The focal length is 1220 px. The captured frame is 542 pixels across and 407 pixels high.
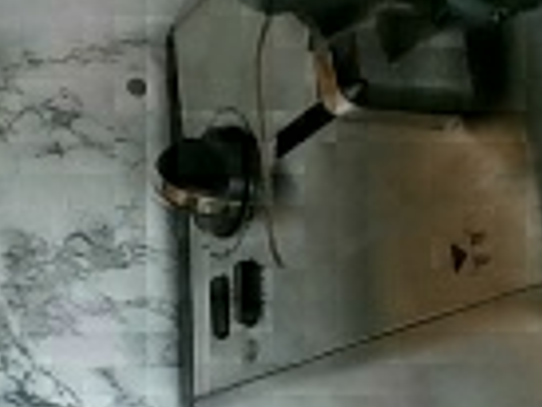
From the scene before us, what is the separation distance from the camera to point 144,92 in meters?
0.367

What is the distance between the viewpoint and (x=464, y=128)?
0.760 ft

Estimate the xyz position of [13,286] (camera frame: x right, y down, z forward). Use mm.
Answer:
(-71, 23, 331)

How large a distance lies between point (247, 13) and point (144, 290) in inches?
3.53

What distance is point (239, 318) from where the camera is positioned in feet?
0.972

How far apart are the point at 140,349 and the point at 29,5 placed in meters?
0.107

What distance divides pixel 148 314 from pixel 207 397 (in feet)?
0.151

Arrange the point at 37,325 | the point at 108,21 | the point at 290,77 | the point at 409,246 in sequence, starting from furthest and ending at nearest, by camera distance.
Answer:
the point at 108,21
the point at 37,325
the point at 290,77
the point at 409,246

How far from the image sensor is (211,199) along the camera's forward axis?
29.9 cm

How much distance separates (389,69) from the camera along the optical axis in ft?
0.701

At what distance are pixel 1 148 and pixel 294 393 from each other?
12.0cm

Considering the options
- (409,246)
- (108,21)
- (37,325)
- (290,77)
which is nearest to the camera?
(409,246)

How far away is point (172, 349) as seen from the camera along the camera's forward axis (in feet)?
1.141

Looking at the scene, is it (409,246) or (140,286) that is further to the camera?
(140,286)

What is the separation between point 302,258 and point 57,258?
0.306 feet

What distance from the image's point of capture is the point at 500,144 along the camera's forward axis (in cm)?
22.6

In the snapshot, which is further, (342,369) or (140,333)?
(140,333)

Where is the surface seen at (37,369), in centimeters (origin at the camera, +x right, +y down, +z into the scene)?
(-6.4, 4.5, 32.8)

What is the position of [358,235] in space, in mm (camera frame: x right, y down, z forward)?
(18, 7, 256)

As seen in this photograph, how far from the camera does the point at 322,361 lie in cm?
26.5

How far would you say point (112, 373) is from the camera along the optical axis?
1.107ft

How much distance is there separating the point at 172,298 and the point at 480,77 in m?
0.149

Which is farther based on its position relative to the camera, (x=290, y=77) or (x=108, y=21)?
(x=108, y=21)
